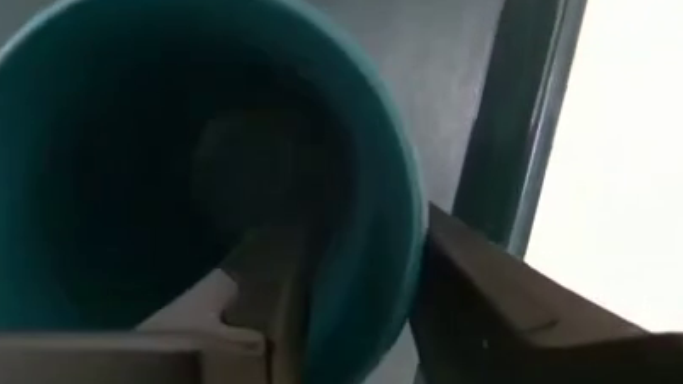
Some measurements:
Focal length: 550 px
Measured against the claw, the cup lies left.
In image space, the end effector points at the cup after moving up.
The forward distance from the fingertips along the approach axis to the cup is 2.4cm.
